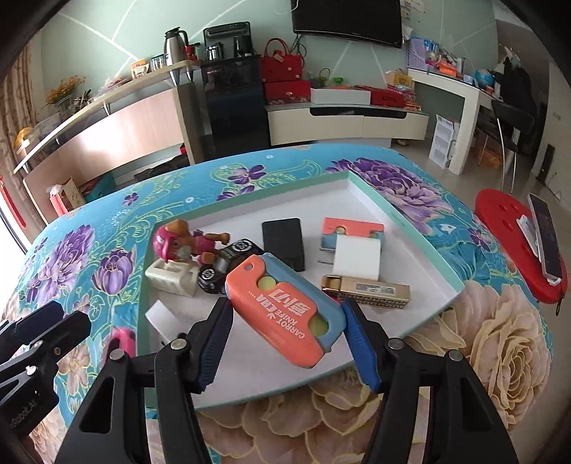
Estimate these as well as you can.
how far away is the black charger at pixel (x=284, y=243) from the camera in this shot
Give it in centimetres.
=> 21.2 cm.
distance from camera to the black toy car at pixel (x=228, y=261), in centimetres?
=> 19.4 cm.
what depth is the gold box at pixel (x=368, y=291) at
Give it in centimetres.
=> 17.4 cm.
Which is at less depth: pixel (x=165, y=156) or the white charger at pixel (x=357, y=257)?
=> The white charger at pixel (x=357, y=257).
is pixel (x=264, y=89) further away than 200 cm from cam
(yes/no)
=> No.
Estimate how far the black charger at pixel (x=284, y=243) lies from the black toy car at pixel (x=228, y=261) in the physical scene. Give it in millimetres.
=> 56 mm.
